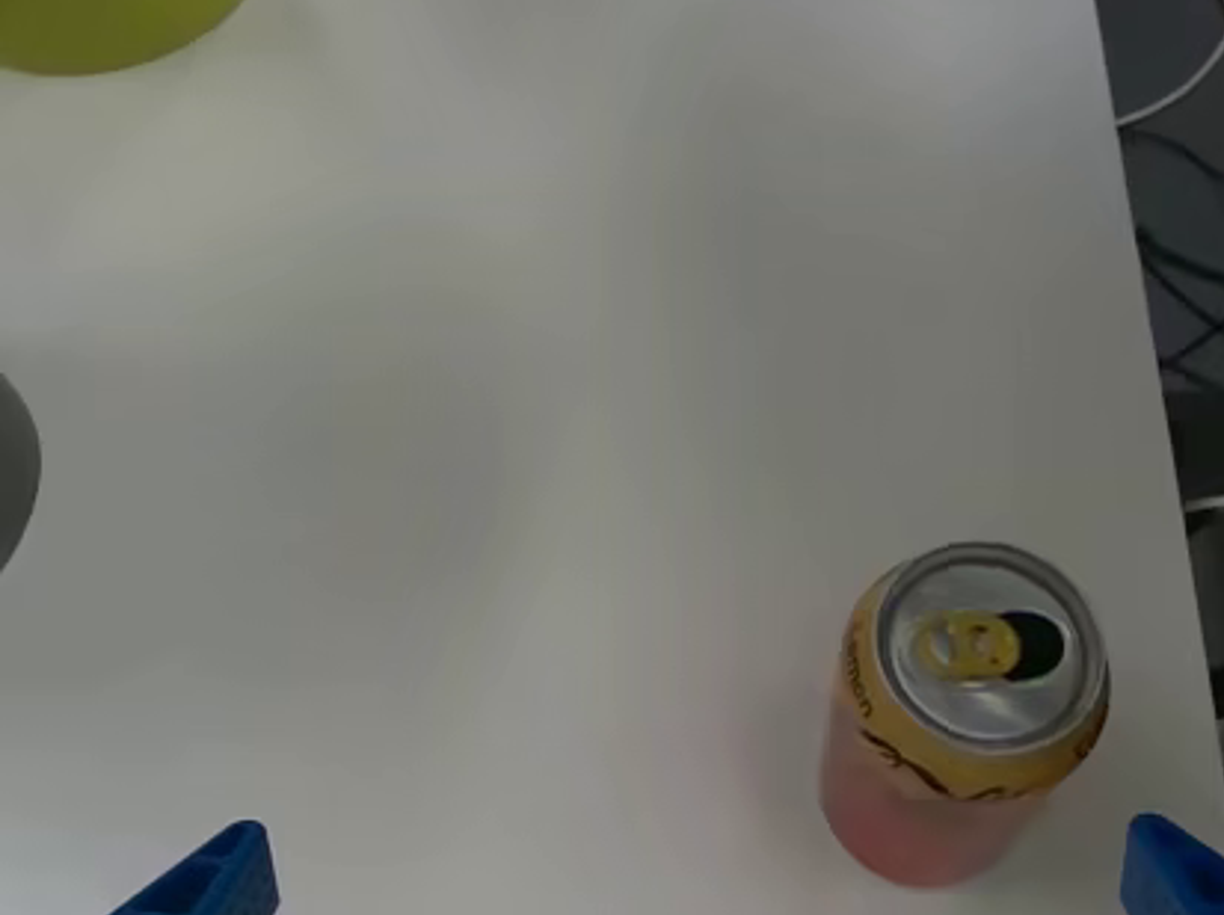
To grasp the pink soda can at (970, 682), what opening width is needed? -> 6 cm.
